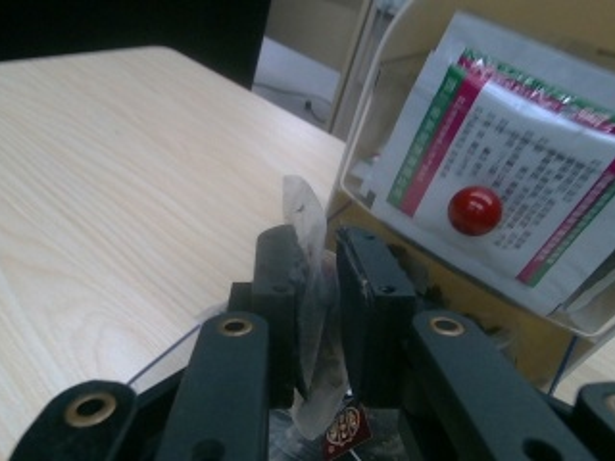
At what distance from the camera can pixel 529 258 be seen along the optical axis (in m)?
0.154

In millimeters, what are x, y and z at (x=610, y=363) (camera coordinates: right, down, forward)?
(216, 96, 315)

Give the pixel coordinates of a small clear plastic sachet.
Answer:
(306,216)

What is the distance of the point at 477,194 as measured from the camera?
145mm

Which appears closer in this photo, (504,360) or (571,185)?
(504,360)

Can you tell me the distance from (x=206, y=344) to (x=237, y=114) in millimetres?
435

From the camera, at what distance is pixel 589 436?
58 millimetres

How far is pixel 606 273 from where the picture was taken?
155 mm

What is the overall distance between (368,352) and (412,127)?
0.106 meters

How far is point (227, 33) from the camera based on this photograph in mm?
1154

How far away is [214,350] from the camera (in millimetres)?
63

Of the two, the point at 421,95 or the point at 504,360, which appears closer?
the point at 504,360

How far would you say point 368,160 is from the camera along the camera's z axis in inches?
7.34

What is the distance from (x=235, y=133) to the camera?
0.433m

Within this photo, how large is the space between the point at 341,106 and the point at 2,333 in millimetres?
1563

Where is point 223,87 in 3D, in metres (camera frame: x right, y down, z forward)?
(-0.105, -0.178, 0.513)

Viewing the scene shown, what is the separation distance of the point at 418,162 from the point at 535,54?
53mm

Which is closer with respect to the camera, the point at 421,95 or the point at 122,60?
the point at 421,95
